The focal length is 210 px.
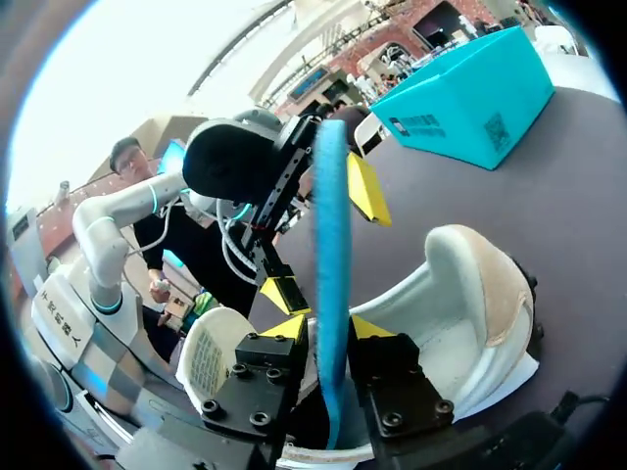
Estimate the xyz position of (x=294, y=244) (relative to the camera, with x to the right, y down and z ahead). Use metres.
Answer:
(-0.112, 0.012, 0.677)

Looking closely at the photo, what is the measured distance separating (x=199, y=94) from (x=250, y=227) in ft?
26.09

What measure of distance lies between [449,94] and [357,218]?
31.3 cm

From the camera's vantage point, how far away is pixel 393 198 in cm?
37.2

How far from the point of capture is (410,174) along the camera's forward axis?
37.4 cm

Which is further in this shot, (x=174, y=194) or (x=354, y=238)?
(x=174, y=194)

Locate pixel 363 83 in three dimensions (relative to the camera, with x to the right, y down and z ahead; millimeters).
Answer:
(859, -3775, 3846)

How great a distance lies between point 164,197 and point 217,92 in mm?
7623

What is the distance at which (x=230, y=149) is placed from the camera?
0.14 meters

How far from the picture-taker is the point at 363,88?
3.94 meters

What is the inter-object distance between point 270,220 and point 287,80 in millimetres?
7918

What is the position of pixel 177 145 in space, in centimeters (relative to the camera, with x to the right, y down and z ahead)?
(-111.6, -70.9, 110.6)

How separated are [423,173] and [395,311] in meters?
0.31

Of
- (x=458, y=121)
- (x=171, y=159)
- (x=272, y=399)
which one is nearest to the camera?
(x=272, y=399)

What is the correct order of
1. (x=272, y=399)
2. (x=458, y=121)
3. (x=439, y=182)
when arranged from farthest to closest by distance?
(x=439, y=182) → (x=458, y=121) → (x=272, y=399)

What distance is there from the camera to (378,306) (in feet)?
0.38

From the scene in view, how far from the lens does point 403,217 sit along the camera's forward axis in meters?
0.31

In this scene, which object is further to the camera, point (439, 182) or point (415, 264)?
point (439, 182)

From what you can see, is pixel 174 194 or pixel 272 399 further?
pixel 174 194

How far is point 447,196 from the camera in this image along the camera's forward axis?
0.830 ft

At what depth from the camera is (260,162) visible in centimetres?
16.2

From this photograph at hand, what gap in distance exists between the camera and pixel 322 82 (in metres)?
5.53

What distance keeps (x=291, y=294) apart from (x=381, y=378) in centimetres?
10.4
